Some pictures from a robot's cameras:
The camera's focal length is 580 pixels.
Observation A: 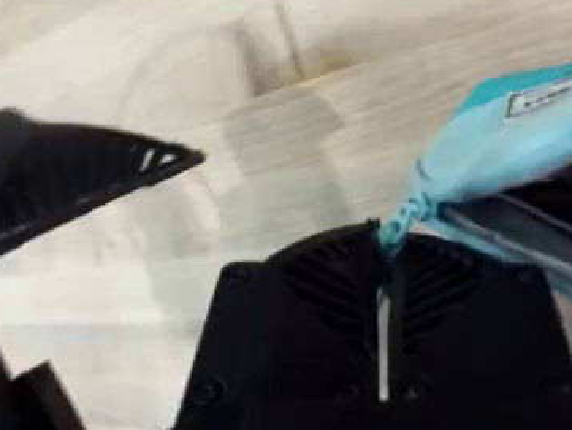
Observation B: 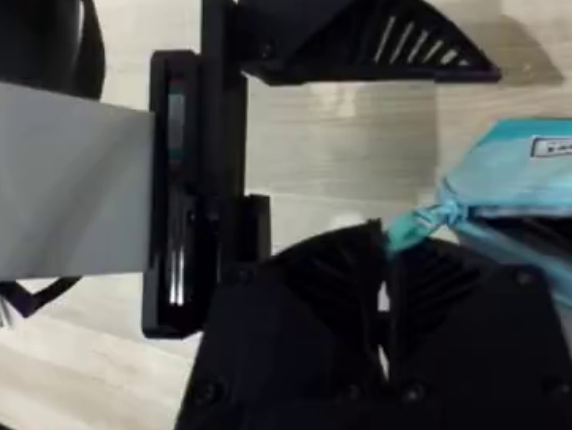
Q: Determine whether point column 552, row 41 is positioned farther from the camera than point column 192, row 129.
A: Yep
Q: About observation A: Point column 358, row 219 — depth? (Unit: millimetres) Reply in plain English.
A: The depth of point column 358, row 219 is 318 mm.
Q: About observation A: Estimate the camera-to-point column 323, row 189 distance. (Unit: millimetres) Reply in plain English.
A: Point column 323, row 189 appears at a camera distance of 329 mm.
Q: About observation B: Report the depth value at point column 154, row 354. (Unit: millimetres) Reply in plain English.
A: Measured from the camera, point column 154, row 354 is 491 mm away.
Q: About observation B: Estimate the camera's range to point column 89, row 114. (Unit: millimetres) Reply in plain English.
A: The camera is separated from point column 89, row 114 by 193 mm.
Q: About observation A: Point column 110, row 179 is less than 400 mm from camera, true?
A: Yep
